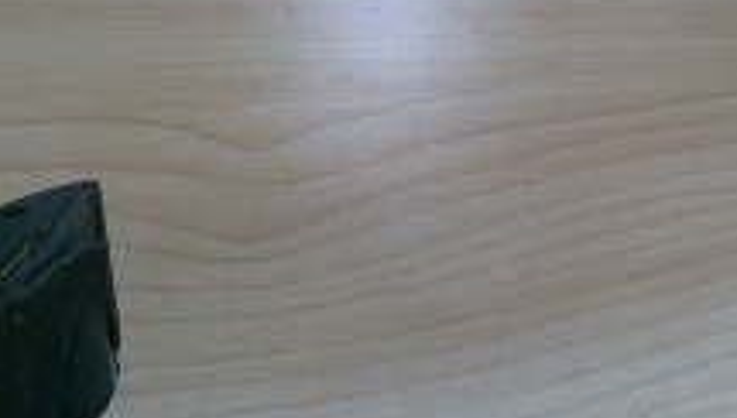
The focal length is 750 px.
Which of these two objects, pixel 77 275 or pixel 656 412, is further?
pixel 656 412

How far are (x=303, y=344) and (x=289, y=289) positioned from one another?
0.038 feet

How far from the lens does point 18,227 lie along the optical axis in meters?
0.077

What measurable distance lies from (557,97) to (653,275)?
2.14 inches

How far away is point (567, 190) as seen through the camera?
16.2cm

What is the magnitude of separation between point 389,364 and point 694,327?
0.199ft

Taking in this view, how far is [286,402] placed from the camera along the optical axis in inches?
4.89

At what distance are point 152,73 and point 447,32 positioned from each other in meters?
0.075

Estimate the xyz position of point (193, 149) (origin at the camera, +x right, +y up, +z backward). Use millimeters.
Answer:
(-37, 13, -159)

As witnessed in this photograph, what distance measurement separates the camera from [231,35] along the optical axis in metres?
0.184

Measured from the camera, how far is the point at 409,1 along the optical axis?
202 mm

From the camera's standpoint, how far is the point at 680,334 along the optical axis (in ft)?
0.462

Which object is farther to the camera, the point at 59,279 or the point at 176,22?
the point at 176,22

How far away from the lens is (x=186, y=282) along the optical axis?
0.137 m

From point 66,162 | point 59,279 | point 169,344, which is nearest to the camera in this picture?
point 59,279

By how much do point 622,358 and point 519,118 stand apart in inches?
2.54

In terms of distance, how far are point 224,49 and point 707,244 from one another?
0.119 metres

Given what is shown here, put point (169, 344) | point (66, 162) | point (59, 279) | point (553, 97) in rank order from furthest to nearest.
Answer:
1. point (553, 97)
2. point (66, 162)
3. point (169, 344)
4. point (59, 279)

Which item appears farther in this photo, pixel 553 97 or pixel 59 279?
pixel 553 97

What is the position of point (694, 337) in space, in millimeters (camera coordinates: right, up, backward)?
(62, -25, -140)

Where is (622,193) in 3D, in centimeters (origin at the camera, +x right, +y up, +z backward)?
(5.6, 0.3, -16.4)

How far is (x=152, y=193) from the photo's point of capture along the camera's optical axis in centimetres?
15.0

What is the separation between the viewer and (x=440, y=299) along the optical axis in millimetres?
140
